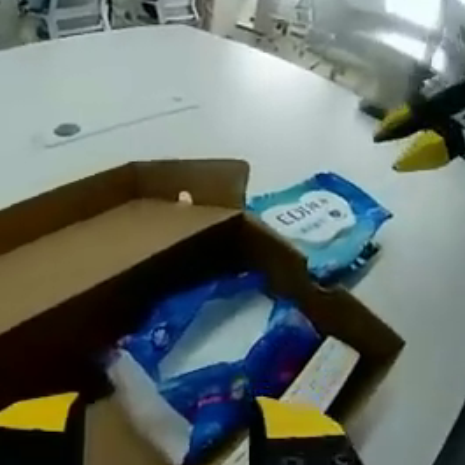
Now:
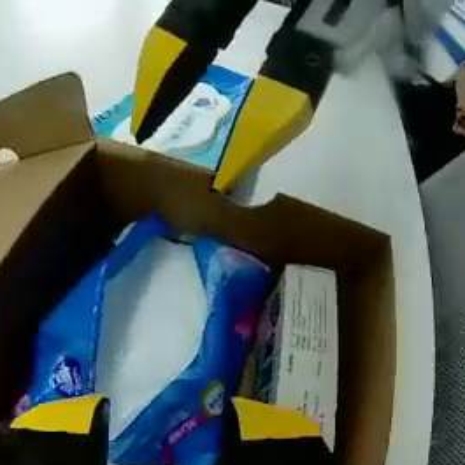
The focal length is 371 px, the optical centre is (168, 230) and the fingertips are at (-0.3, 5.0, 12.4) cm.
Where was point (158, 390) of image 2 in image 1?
[210, 364]
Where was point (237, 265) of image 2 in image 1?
[296, 323]
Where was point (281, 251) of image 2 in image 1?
[331, 327]
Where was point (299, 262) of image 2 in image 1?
[338, 337]
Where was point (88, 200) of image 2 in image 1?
[225, 246]
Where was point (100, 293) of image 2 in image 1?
[204, 301]
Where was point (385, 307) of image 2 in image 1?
[375, 383]
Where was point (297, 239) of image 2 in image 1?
[344, 322]
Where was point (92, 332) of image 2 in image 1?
[189, 317]
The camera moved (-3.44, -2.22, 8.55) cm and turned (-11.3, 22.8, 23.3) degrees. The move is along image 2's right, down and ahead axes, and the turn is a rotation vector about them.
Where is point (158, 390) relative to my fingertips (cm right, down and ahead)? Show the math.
Match in image 1: (210, 364)
Lens distortion: significant, but it mostly cancels in the depth
Corrected for the turn = (210, 364) rotated by (11.3, -22.8, -23.3) degrees = (99, 291)
Parallax in y = 291 - 390 = -99 px
Pixels from centre = 291 - 230 = 61 px
Depth = (focal length · move down - pixels from centre · move ahead) / parallax = (371 · (-2.22) - 61 · 8.55) / (-99) = (-823.62 - 521.55) / (-99) = -1345.17 / (-99) = 13.6 cm
Right of the camera ≈ -0.4 cm
Down from the camera ≈ 6.3 cm
Offset = (right, down, depth) - fingertips = (-0.4, 6.3, 13.6) - (-0.3, 5.0, 12.4) = (-0.1, 1.3, 1.2) cm
Would closing now pinch that exact spot? maybe
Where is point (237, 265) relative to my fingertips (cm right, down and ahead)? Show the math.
Match in image 1: (296, 323)
Lens distortion: too large to triangulate
Depth by eye ≈ 17.2 cm
Right of the camera = (x - centre x) · depth / focal length = (237 - 168) · 17.2 / 371 = 3.2 cm
Down from the camera = (y - centre y) · depth / focal length = (265 - 230) · 17.2 / 371 = 1.6 cm
Offset = (right, down, depth) - fingertips = (3.2, 1.6, 17.2) - (-0.3, 5.0, 12.4) = (3.5, -3.4, 4.8) cm
Would closing now pinch that exact spot? no
